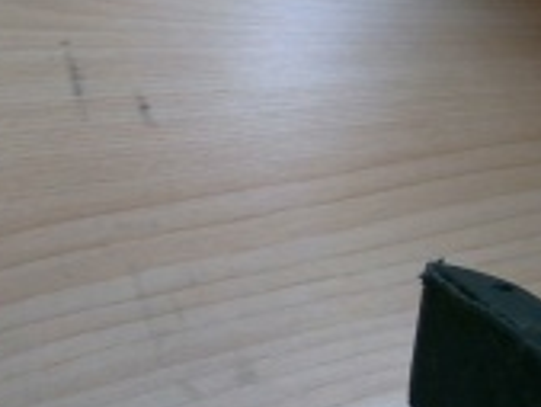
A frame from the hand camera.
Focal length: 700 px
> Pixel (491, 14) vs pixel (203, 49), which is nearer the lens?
It's pixel (203, 49).
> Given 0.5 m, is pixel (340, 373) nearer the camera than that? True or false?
true
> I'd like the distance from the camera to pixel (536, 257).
Estimated at 0.24 m.
